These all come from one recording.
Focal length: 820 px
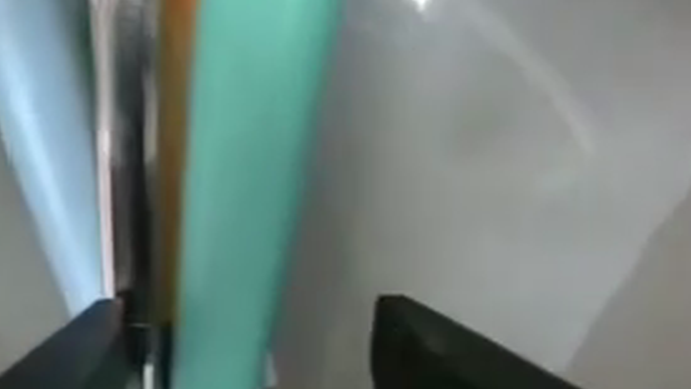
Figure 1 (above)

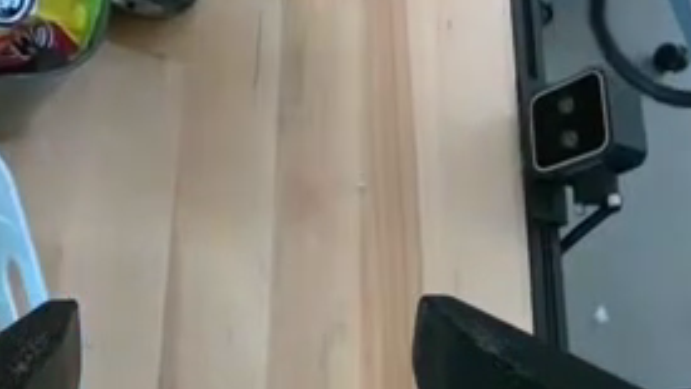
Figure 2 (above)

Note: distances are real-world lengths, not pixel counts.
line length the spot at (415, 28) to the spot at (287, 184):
122 mm
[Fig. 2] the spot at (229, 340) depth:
330 mm
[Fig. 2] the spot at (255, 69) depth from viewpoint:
375 mm
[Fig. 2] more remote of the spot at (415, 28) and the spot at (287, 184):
the spot at (415, 28)
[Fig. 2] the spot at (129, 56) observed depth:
342 mm
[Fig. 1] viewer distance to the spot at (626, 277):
143 mm
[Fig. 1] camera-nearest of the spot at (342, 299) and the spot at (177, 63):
the spot at (177, 63)
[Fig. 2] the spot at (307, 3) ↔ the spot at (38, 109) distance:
150 mm
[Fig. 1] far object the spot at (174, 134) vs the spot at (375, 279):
the spot at (375, 279)
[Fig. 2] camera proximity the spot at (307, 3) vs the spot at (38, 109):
the spot at (38, 109)
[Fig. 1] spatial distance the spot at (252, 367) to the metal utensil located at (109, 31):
42 mm
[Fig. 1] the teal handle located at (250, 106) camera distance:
79 mm
